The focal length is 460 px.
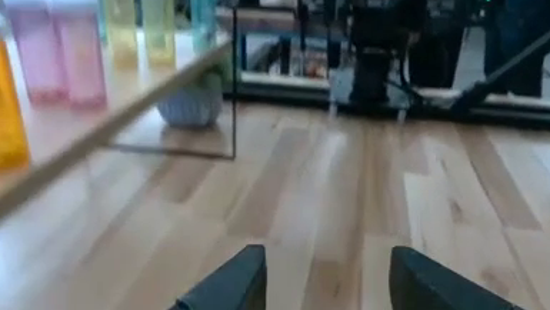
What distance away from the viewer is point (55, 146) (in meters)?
0.228

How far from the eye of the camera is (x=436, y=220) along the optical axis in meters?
0.453

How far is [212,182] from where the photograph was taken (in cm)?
51.6

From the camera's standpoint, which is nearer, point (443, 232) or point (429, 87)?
point (443, 232)

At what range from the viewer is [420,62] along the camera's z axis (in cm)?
70.2

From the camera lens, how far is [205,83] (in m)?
0.631

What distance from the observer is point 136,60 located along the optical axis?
390 mm

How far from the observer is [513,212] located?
1.549 ft

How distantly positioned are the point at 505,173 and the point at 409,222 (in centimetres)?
19.0

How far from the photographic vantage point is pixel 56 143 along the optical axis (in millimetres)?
230

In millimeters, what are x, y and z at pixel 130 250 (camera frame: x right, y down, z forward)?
(-123, 82, 397)

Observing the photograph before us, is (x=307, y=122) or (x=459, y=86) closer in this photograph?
(x=307, y=122)

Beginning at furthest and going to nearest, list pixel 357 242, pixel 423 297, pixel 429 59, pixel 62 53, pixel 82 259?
pixel 429 59
pixel 357 242
pixel 82 259
pixel 62 53
pixel 423 297

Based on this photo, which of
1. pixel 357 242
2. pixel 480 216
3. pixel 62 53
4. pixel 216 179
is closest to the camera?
pixel 62 53

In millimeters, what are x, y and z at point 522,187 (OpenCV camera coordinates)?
(289, 38, 525)

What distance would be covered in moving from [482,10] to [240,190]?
335 mm

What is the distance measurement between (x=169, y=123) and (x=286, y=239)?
32.5 centimetres

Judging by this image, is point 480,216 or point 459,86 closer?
point 480,216

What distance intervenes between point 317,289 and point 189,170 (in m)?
0.244

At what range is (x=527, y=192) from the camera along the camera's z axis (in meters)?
0.514

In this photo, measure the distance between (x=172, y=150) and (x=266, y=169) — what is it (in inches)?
5.02

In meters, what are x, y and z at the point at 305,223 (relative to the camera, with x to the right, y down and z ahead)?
(0.029, 0.066, 0.442)

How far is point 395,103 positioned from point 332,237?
362 mm
